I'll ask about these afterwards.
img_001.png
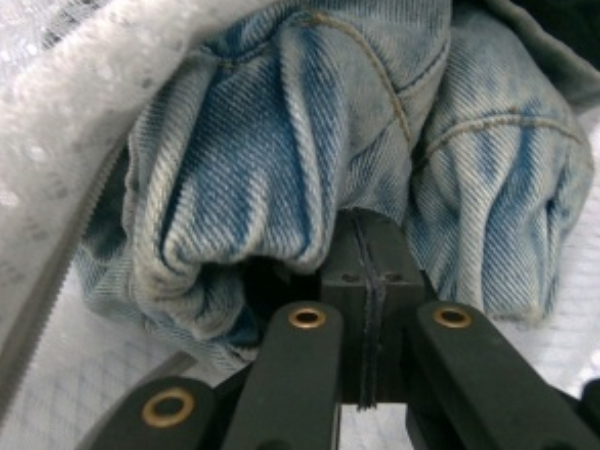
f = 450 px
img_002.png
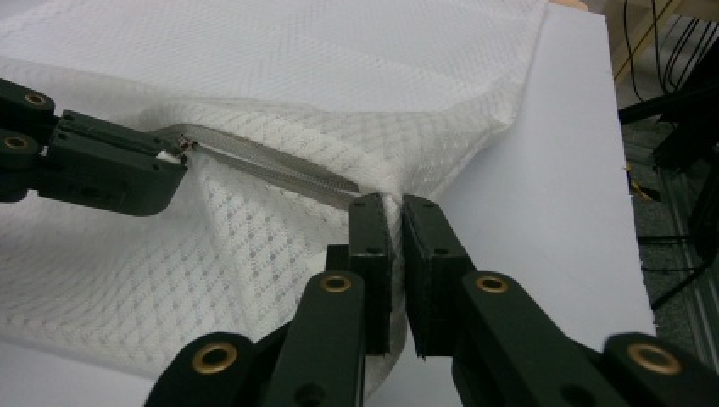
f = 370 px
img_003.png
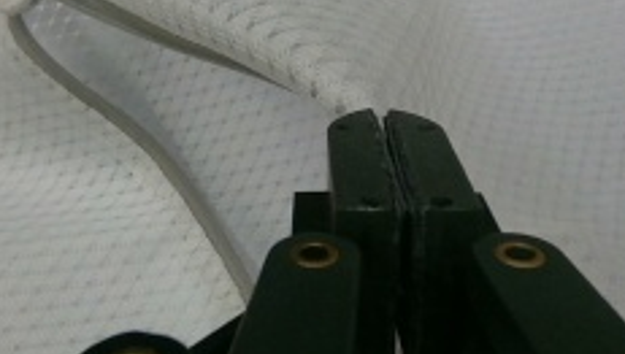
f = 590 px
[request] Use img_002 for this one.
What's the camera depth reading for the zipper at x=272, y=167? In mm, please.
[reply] 134 millimeters, roughly.
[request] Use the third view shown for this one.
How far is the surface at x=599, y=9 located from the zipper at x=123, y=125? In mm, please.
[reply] approx 187 millimeters
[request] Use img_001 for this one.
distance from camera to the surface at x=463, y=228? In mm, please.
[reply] Its depth is about 103 millimeters.
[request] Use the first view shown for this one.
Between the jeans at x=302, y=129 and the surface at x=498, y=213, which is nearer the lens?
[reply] It's the jeans at x=302, y=129.
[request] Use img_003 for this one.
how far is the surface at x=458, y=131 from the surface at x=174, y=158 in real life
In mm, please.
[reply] Best guess: 102 millimeters.
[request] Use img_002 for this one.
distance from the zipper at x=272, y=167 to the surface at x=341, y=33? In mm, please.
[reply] 222 millimeters or so.
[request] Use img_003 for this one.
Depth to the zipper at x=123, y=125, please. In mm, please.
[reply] 213 millimeters from the camera.
